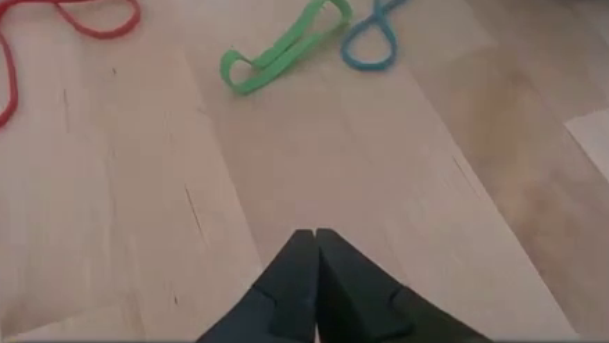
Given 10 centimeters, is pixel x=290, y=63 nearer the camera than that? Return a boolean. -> False
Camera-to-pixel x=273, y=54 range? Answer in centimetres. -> The depth of pixel x=273, y=54 is 20.6 centimeters.
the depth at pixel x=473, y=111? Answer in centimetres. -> From where the picture was taken, pixel x=473, y=111 is about 19.8 centimeters away.
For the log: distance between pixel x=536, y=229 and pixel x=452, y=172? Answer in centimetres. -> The 3D distance between pixel x=536, y=229 and pixel x=452, y=172 comes to 3.6 centimeters.
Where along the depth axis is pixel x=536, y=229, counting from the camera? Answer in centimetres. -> From the lens, pixel x=536, y=229 is about 17.3 centimeters away.
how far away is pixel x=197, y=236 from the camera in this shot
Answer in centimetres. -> The distance between the lens and pixel x=197, y=236 is 16.4 centimeters.
